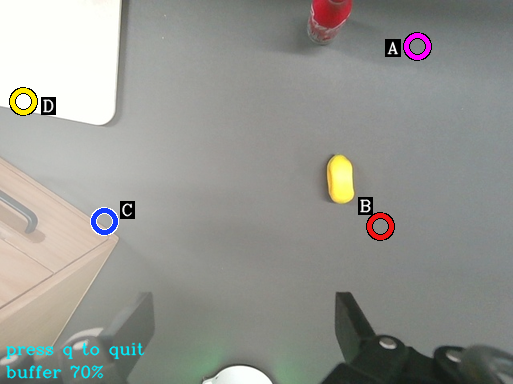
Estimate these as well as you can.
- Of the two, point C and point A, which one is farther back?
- point C
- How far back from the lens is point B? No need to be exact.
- 23 inches
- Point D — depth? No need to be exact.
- 22 inches
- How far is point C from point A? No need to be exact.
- 26 inches
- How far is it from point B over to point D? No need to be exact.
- 28 inches
